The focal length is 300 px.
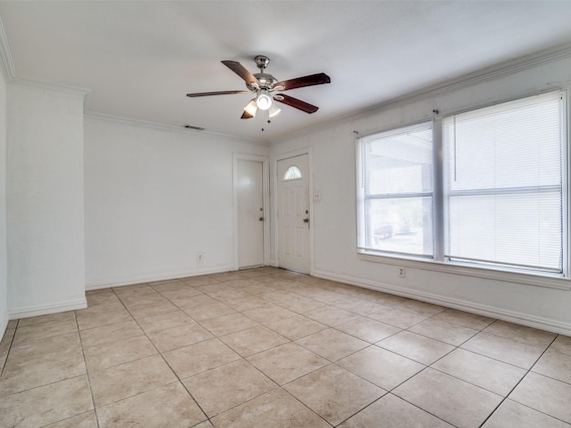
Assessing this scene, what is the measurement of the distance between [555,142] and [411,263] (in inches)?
69.5

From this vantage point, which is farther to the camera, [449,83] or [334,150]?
[334,150]

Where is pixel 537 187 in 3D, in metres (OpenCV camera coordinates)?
(2.23, -0.23, 2.63)

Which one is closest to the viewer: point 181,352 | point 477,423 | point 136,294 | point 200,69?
point 477,423

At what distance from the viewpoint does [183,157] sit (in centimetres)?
490

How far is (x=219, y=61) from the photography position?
8.92 ft

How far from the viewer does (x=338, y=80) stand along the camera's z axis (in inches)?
123

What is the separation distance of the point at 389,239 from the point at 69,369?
3.39 meters

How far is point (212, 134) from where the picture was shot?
16.9ft

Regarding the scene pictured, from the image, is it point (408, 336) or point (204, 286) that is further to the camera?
point (204, 286)

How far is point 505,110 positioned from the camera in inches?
111

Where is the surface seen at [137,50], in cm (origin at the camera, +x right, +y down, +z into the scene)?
(-122, -136, 256)

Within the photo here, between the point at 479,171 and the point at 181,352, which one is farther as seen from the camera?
the point at 479,171

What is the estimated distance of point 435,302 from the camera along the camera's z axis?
335 cm

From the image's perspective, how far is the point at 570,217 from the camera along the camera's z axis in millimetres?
2437

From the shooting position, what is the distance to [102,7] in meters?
2.05

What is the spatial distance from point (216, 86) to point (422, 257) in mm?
2986

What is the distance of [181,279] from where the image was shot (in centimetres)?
476

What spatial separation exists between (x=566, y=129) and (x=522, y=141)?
0.32 m

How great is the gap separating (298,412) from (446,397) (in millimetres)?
863

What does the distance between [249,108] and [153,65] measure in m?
0.93

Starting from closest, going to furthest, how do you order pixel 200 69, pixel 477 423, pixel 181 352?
pixel 477 423
pixel 181 352
pixel 200 69

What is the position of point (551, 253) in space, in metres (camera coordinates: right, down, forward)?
(2.30, 0.34, 2.57)
